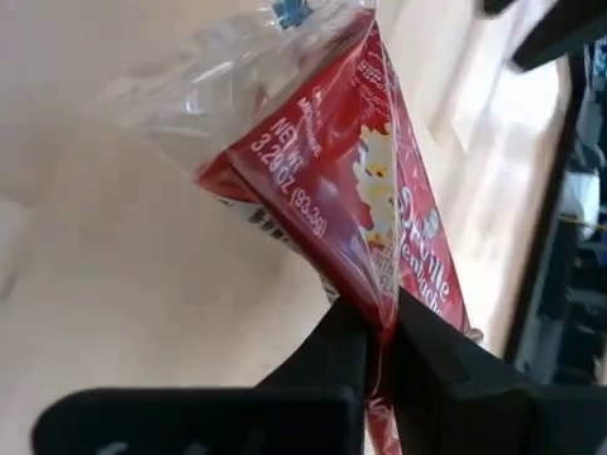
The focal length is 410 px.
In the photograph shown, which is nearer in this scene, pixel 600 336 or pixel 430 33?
pixel 430 33

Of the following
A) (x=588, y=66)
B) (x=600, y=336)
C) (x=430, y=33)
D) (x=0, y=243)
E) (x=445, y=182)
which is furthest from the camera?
(x=600, y=336)

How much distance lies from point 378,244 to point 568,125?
1.968ft

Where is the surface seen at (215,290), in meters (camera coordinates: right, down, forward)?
(-0.032, 0.023, 0.152)

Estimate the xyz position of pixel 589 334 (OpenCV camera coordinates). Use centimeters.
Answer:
(177.2, 66.2, 235.9)

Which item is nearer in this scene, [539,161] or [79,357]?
[79,357]

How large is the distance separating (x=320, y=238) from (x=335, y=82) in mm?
38

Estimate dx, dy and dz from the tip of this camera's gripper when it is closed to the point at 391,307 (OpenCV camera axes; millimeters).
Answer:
(-2, -3, -26)

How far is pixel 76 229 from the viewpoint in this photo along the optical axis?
0.382ft

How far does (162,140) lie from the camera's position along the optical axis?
12.8 centimetres

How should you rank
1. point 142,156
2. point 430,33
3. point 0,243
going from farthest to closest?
point 430,33 > point 142,156 > point 0,243

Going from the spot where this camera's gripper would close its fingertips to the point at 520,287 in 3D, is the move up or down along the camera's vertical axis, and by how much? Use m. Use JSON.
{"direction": "down", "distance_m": 0.055}

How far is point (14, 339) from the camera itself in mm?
109

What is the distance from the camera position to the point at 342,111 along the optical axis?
0.306 feet

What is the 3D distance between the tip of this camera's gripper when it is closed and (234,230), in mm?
69

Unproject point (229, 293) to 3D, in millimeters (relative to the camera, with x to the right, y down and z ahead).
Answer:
(-27, 25, 157)

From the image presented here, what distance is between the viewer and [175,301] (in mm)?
141

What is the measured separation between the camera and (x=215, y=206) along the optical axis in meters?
0.149

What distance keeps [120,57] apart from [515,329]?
19.40 inches

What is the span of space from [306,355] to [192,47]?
0.360 ft

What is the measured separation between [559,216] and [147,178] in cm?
53.0

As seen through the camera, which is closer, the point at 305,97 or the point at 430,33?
the point at 305,97

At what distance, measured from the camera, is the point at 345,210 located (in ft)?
0.278

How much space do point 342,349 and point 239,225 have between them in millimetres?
96

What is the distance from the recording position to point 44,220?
0.111 metres

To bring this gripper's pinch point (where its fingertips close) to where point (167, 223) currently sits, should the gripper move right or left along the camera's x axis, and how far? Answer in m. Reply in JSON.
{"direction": "left", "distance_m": 0.063}

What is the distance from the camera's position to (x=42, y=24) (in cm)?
10.6
